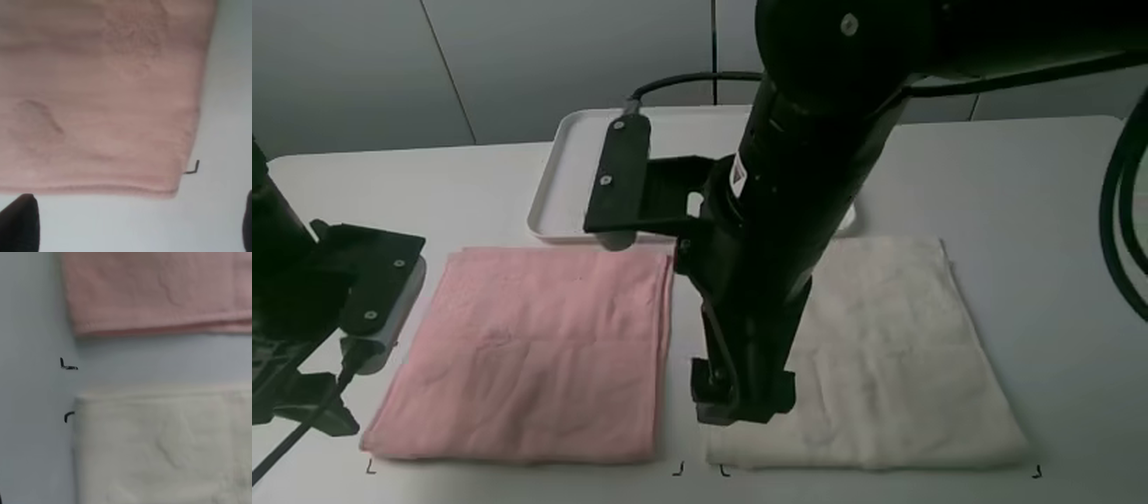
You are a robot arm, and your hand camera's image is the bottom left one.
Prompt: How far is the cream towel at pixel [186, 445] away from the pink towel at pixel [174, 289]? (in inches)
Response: 4.3 inches

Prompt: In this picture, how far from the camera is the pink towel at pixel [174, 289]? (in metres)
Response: 0.231 metres

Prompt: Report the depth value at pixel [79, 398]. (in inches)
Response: 9.4 inches

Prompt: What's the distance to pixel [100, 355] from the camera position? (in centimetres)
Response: 23.6 centimetres

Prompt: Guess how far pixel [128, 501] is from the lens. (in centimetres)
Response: 24.4 centimetres

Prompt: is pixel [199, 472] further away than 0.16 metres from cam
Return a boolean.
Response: True

